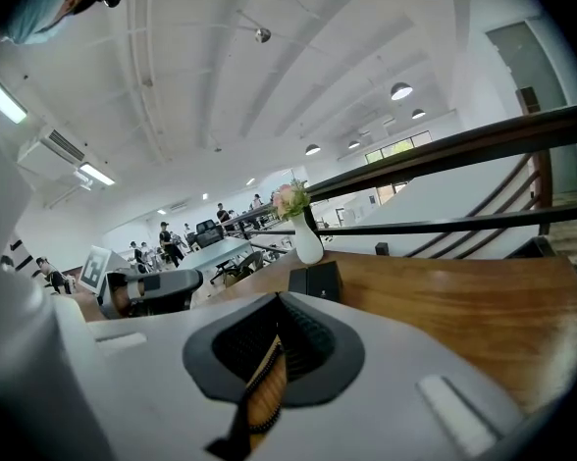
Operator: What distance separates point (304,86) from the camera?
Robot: 2889 mm
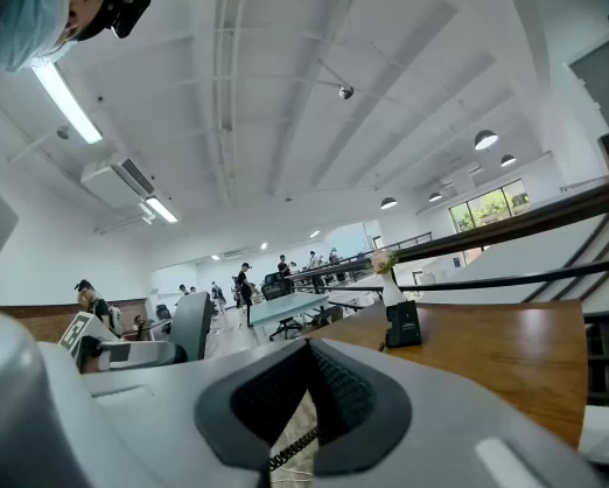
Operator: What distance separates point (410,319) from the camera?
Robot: 579 mm
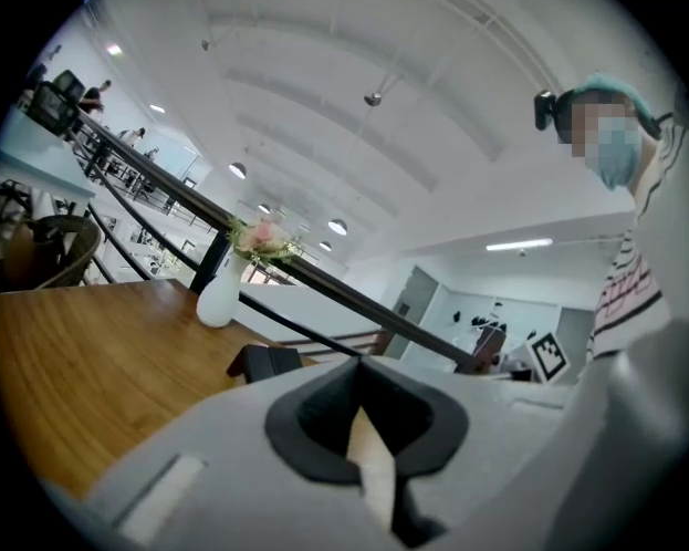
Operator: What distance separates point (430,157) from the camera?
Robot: 2371 mm
